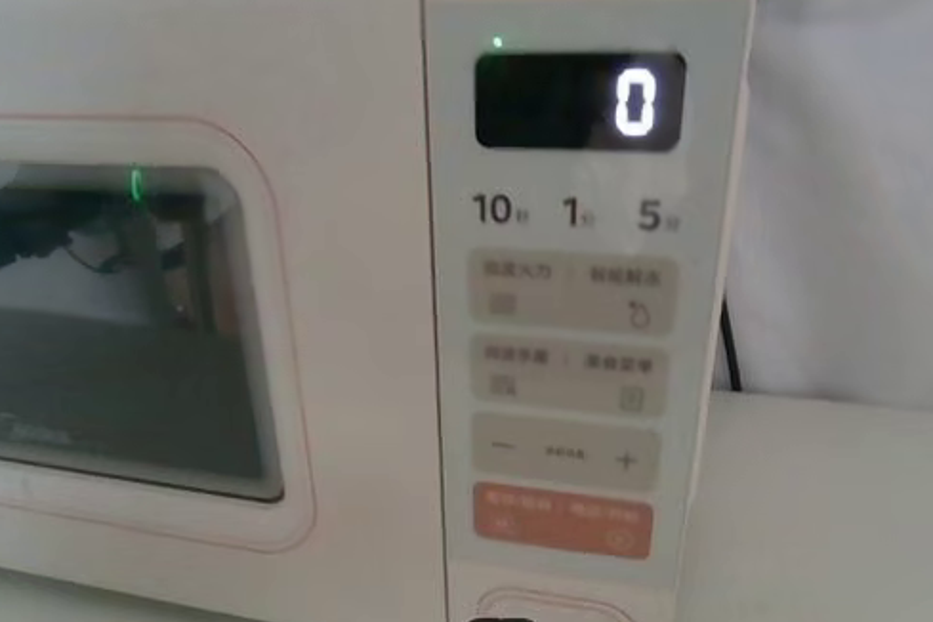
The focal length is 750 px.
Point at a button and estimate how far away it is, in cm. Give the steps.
Position in the image: (525, 447)
Opposite edges: (473, 442), (657, 462)
Apparent span = √((657 - 473)² + (462 - 442)²) = 185 px
True span ≈ 5.6 cm
Distance = focal length · true span / apparent span = 750 · 5.6 / 185 = 22.7 cm
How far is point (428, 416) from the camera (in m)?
0.237
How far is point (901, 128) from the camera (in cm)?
41.0
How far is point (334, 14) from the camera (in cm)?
19.1
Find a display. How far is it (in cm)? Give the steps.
Position in the image: (580, 100)
Opposite edges: (475, 98), (681, 103)
Apparent span = √((681 - 475)² + (103 - 98)²) = 206 px
True span ≈ 5.1 cm
Distance = focal length · true span / apparent span = 750 · 5.1 / 206 = 18.6 cm
